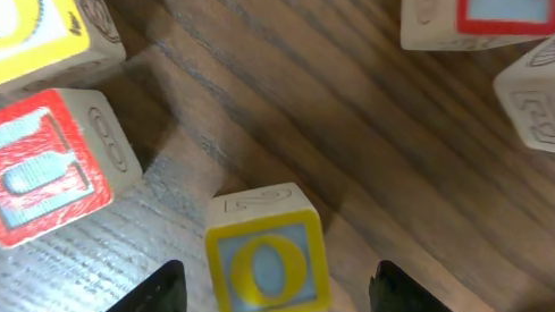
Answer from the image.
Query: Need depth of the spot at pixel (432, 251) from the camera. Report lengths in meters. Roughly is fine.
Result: 0.13 m.
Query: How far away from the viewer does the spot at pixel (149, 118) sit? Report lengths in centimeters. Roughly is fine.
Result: 11 cm.
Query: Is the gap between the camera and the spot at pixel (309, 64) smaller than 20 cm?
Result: Yes.
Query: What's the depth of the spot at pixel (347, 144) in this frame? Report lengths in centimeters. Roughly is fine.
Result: 12 cm.
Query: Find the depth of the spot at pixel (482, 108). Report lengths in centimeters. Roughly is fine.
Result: 13 cm.
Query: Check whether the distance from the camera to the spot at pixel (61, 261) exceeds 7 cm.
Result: Yes.
